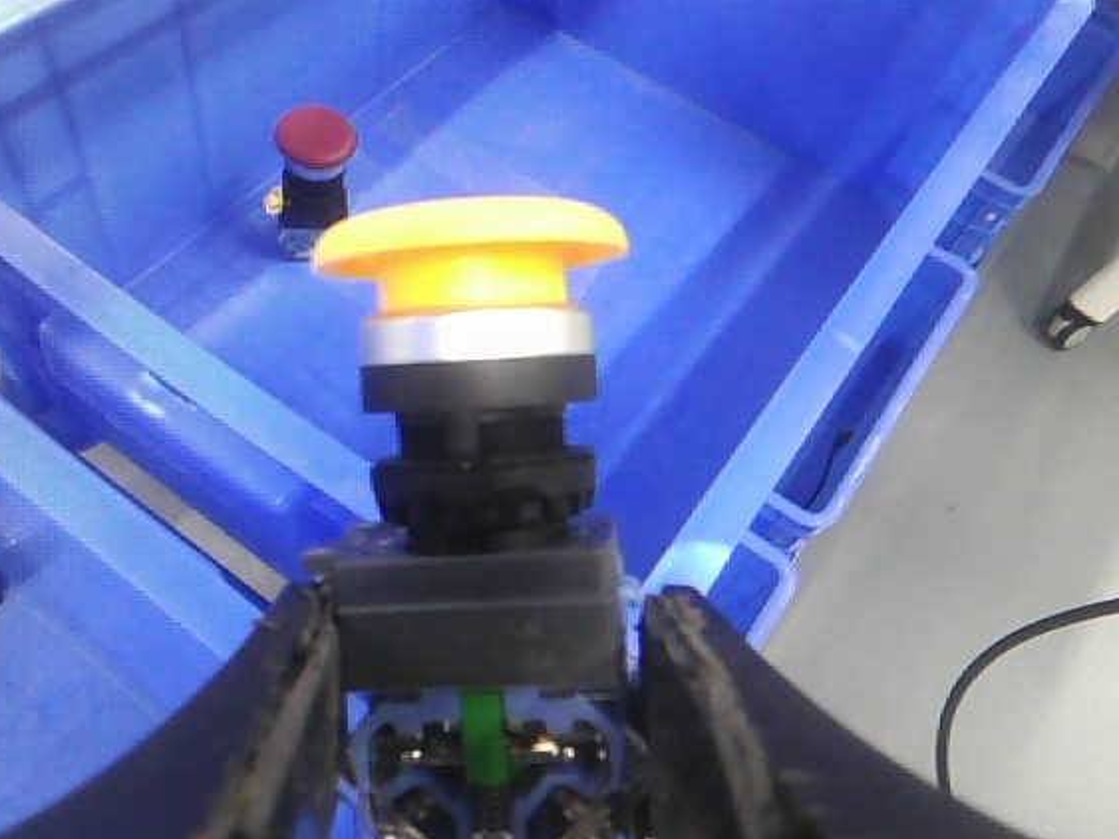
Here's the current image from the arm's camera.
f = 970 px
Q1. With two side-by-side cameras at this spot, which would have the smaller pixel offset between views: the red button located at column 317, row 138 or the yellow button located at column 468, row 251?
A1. the red button

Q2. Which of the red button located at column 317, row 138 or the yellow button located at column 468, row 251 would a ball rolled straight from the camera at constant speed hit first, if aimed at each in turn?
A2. the yellow button

